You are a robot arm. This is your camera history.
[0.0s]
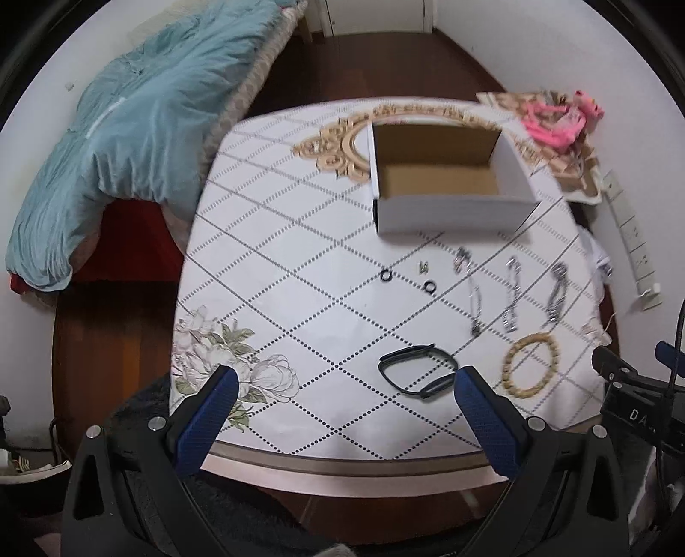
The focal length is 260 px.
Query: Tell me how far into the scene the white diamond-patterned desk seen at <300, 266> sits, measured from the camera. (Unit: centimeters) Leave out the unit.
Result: 29.8
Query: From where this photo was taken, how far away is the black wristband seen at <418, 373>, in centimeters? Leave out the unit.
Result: 24.7
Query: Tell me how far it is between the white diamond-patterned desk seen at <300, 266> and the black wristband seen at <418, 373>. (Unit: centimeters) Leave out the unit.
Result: 17.4
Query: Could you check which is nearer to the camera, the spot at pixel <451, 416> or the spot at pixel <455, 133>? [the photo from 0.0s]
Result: spot at pixel <451, 416>
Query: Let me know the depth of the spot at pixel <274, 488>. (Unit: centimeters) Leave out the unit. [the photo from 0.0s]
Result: 21.9
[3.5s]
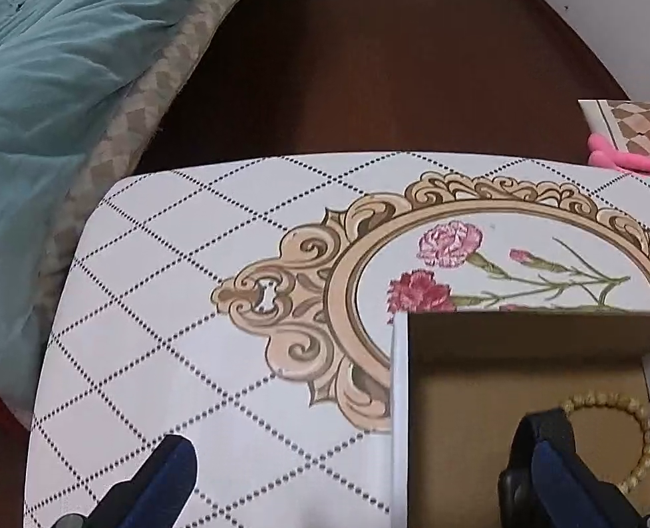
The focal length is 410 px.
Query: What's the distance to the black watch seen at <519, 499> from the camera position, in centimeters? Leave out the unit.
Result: 16.1
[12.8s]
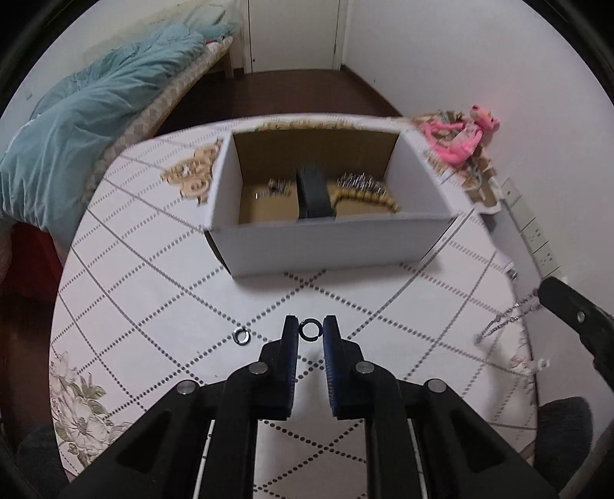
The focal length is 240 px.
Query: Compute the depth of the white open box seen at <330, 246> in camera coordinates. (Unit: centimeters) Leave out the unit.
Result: 17.1
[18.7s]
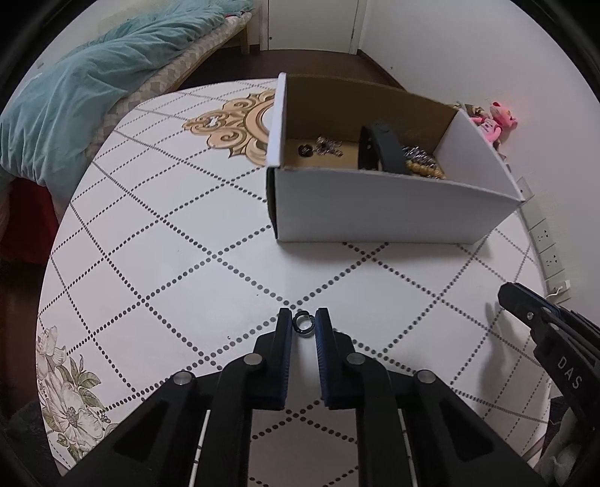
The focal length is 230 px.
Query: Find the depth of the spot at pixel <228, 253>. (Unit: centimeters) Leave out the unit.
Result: 15.3
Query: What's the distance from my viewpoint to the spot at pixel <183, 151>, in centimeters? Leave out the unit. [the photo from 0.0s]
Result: 31.5
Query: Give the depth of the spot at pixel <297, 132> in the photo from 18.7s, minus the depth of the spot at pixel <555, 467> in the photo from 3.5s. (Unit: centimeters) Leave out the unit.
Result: 11.3
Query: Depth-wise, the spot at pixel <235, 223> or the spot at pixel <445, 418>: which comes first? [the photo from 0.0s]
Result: spot at pixel <445, 418>
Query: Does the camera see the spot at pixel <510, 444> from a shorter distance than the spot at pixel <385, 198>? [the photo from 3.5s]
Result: yes
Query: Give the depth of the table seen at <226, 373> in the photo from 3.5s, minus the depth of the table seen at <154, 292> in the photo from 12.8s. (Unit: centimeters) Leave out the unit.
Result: 5.6
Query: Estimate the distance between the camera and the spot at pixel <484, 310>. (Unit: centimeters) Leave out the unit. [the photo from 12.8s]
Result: 19.0
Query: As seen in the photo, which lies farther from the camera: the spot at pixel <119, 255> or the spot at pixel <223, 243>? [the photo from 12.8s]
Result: spot at pixel <119, 255>
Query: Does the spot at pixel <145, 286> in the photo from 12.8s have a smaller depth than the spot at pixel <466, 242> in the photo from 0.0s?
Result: yes
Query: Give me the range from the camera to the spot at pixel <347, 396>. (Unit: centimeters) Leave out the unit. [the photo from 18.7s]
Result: 6.2
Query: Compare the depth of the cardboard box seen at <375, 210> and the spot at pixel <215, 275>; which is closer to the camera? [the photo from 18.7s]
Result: cardboard box seen at <375, 210>
